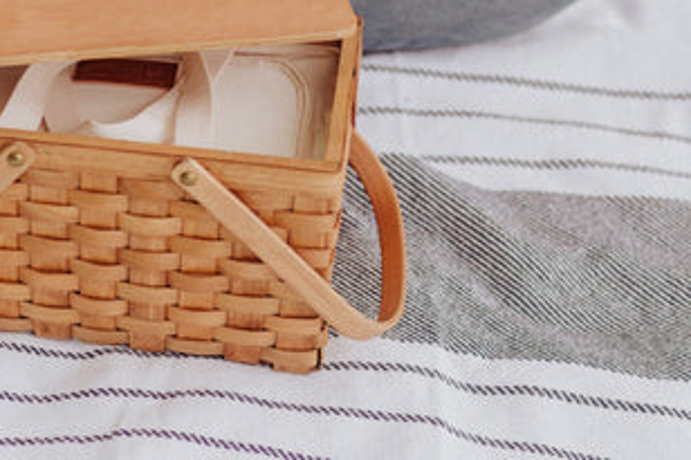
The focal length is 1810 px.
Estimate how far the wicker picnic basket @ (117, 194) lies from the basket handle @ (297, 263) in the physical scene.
4.8 in

